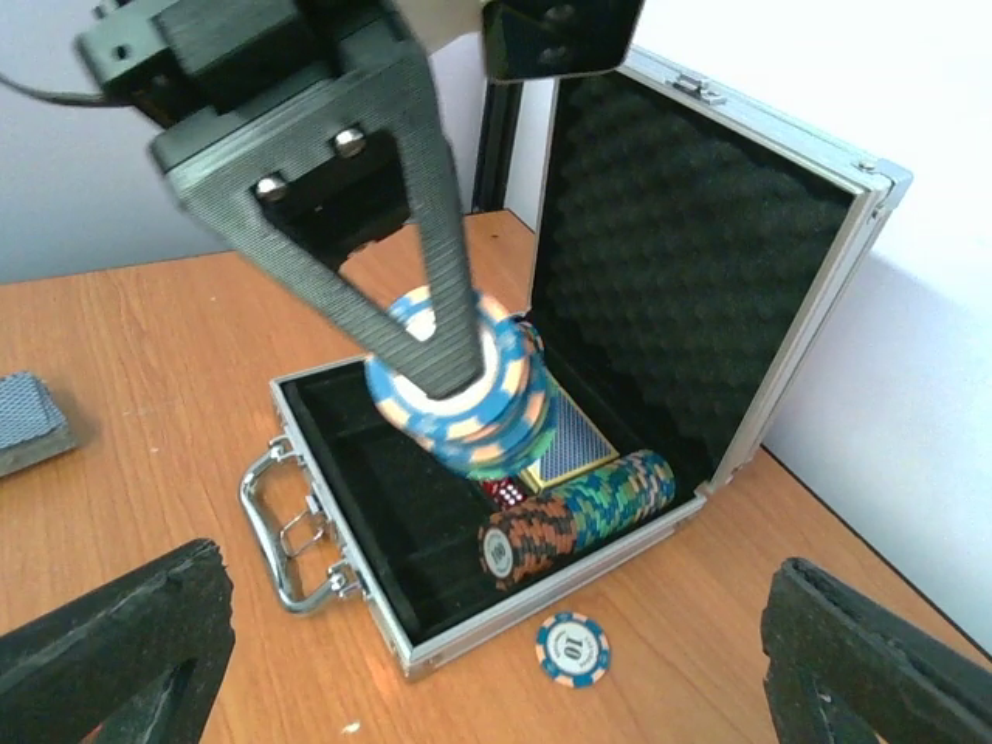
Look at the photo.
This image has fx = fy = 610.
To get the handle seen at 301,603 over to the chip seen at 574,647, would it have to go right or left in the image?
Right.
Determine whether the case seen at 707,225 must be displaced right or left in the image frame to align with the gripper.
Left.
Is a 90 millimeters forward movement of the gripper going to undershoot the handle with the fingertips? Return a boolean.
True
which way does the handle move in the image to get to the case seen at 707,225, up or down?
Up.
Tell me whether the case seen at 707,225 needs to go down or up in the image to reach the chip.
Down.
